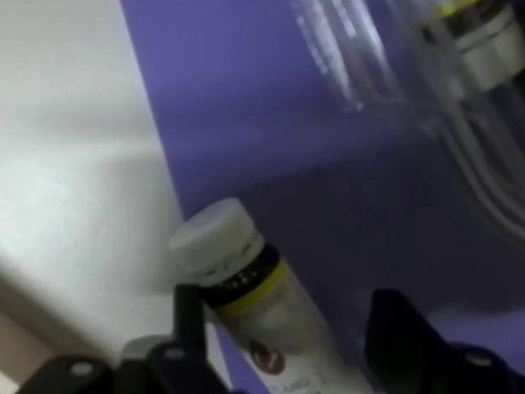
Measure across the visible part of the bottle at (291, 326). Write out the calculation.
Real span ~ 2.3 cm
Endpoints: (247, 360), (316, 307)
Span in the image = sqrt((316 - 247)**2 + (360 - 307)**2) = 87 px
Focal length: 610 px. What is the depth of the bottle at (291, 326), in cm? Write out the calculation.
Depth = focal length * real span / span in the image = 610 * 2.3 / 87 = 16.1 cm
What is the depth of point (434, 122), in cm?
15.8
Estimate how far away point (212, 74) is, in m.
0.158
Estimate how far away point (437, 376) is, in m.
0.126
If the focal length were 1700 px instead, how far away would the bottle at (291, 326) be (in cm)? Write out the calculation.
Depth = focal length * real span / span in the image = 1700 * 2.3 / 87 = 44.9 cm
